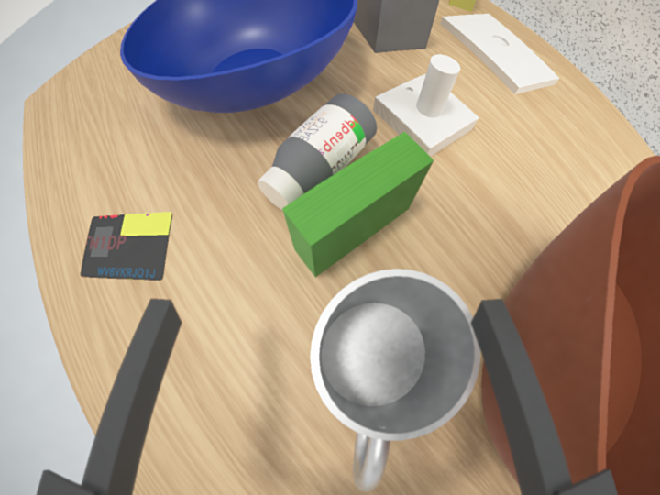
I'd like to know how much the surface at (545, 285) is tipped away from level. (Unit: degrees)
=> 84 deg.
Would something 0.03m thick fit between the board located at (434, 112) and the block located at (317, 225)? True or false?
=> True.
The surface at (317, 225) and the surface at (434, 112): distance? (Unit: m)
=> 0.15m.
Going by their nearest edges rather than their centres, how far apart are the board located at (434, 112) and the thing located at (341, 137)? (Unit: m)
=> 0.03m.
